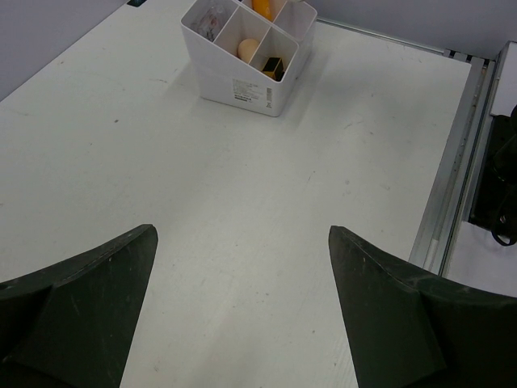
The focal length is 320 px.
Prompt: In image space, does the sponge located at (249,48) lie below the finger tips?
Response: No.

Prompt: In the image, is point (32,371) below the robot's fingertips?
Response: Yes.

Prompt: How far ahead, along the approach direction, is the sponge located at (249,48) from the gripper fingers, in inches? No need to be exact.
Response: 16 inches.

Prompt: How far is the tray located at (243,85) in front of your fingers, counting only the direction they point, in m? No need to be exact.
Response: 0.35 metres.

